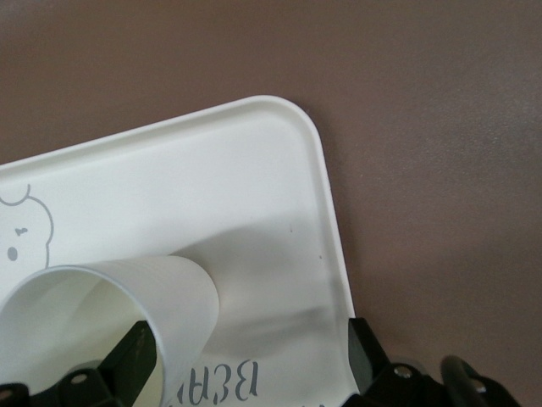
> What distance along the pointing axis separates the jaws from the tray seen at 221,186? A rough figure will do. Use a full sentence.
The remaining forward travel before the fingers are even with the tray seen at 221,186 is 3 centimeters.
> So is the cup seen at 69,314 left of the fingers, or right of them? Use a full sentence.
The lateral correction needed for the cup seen at 69,314 is to the left.
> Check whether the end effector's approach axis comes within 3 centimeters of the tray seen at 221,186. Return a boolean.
false
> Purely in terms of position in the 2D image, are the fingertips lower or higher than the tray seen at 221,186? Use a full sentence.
The fingertips are lower in the 2D image.
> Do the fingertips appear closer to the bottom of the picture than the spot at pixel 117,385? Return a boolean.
False.
